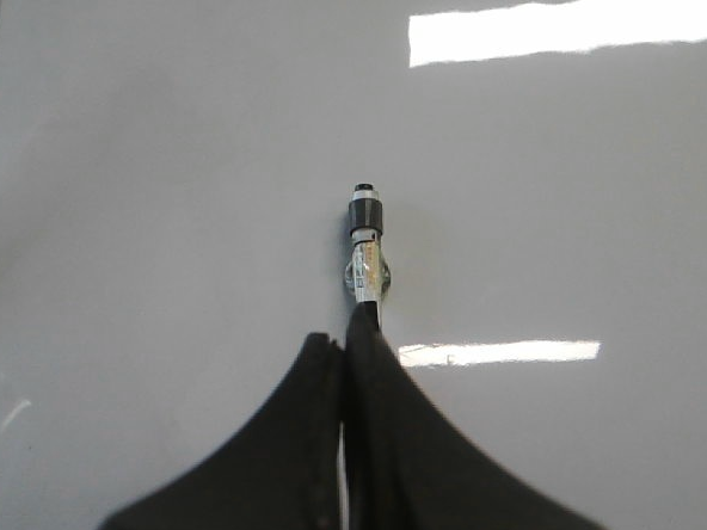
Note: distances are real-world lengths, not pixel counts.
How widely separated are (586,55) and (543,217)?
0.130 meters

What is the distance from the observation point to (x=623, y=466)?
1.190 ft

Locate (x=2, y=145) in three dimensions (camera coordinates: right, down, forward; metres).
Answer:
(-0.248, -0.085, 0.413)

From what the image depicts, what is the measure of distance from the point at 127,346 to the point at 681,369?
35.2 centimetres

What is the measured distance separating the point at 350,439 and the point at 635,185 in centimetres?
36.2

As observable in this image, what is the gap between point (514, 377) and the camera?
37.5cm

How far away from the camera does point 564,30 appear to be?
43.0 centimetres

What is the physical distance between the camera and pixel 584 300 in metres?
0.386

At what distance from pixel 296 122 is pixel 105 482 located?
0.264 metres

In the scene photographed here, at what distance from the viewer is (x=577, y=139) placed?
411mm

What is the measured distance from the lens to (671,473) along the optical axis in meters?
0.361

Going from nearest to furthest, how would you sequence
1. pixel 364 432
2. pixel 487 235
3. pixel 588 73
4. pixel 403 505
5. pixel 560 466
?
pixel 403 505
pixel 364 432
pixel 560 466
pixel 487 235
pixel 588 73

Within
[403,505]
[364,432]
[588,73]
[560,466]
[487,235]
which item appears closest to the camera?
[403,505]

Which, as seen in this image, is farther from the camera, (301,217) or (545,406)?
(301,217)

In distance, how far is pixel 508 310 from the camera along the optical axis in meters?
0.385

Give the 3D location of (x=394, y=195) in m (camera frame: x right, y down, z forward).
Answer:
(0.029, -0.048, 0.403)

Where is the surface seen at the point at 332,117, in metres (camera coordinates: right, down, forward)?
(-0.015, -0.106, 0.417)

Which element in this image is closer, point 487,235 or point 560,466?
point 560,466

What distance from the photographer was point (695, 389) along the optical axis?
372 mm

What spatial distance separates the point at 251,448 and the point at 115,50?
16.86 inches

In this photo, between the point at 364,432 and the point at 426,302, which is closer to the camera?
the point at 364,432

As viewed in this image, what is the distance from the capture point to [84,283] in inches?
15.37

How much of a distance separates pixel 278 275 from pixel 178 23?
209mm
